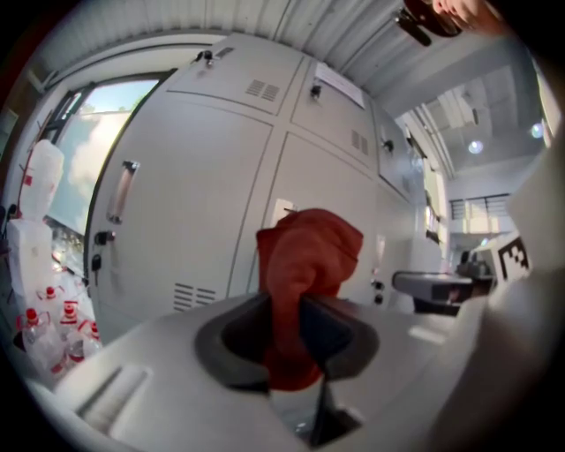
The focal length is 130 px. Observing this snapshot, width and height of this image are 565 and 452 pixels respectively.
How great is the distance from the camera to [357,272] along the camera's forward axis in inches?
11.27

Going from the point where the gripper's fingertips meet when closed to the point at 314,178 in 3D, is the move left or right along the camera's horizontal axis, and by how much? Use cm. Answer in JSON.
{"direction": "right", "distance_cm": 5.4}

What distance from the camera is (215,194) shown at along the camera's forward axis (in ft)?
0.62

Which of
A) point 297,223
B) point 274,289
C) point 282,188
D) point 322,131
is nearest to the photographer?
point 274,289

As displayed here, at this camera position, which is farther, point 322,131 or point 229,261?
point 322,131

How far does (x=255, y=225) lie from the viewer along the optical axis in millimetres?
209

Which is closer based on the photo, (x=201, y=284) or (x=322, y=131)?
(x=201, y=284)

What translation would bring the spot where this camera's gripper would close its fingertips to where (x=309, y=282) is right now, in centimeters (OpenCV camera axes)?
(1.2, -1.0, -1.3)

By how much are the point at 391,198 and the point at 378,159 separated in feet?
0.43

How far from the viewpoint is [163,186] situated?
0.16 metres

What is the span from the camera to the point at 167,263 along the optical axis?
0.523ft

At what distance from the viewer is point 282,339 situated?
86 mm

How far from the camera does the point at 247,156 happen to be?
20.6cm

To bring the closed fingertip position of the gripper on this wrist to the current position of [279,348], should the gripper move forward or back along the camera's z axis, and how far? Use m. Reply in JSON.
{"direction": "back", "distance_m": 0.025}

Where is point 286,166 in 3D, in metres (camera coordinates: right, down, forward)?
(0.005, -0.109, 0.230)

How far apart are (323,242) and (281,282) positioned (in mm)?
46

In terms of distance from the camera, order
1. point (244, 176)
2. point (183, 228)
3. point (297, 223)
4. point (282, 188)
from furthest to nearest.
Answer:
1. point (282, 188)
2. point (244, 176)
3. point (183, 228)
4. point (297, 223)

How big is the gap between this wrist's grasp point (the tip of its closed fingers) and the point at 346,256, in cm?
5.6

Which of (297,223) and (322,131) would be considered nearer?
(297,223)

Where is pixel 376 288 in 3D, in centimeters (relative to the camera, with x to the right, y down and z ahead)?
(24.7, 16.6, 29.2)

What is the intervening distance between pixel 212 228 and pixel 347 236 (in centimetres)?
18.1

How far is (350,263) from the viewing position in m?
0.11

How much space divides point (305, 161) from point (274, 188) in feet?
0.29

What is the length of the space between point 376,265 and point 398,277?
19.9 cm

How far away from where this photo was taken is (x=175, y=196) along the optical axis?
16.7 centimetres

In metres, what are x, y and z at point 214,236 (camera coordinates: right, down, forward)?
(-0.103, 0.015, 0.187)
